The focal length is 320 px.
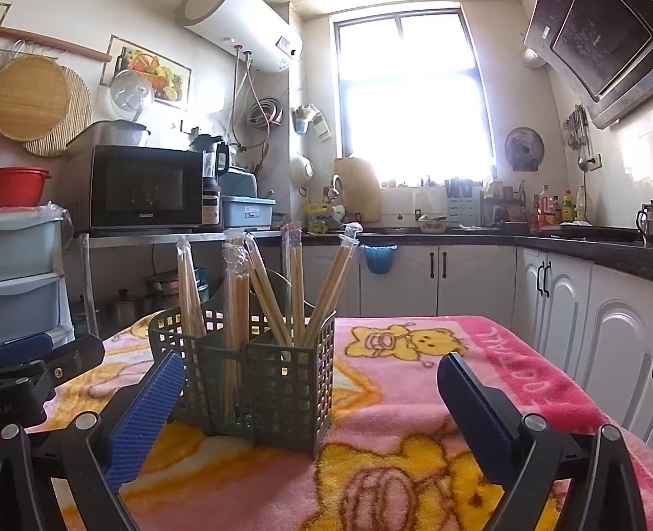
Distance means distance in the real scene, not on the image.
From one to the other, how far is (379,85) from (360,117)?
316 millimetres

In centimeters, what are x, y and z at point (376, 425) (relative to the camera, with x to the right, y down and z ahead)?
(5.2, 16.0, 28.5)

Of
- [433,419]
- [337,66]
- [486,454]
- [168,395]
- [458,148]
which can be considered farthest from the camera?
[337,66]

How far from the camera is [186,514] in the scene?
158mm

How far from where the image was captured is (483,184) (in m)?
1.823

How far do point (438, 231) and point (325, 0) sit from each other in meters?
2.078

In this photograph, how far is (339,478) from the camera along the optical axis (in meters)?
0.215

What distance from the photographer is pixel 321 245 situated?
1.714 m

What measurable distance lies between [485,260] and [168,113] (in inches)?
70.26

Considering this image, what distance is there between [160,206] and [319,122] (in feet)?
5.385

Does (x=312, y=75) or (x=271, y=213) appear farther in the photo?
(x=312, y=75)

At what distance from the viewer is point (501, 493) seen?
6.59 inches

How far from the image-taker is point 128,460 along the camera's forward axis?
0.062m

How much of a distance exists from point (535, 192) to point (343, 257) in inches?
79.32

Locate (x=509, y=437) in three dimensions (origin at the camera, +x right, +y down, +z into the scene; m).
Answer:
(0.049, 0.045, 0.063)

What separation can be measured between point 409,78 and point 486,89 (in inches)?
23.98

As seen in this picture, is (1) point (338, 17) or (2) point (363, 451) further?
(1) point (338, 17)

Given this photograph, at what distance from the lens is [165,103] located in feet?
4.347

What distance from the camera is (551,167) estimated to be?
5.376 ft

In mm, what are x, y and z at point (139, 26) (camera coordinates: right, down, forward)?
(-935, -1234, 1037)

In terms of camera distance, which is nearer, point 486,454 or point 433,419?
point 486,454

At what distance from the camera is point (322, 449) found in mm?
255

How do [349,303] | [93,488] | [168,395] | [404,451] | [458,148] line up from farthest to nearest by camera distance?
[458,148], [349,303], [404,451], [168,395], [93,488]
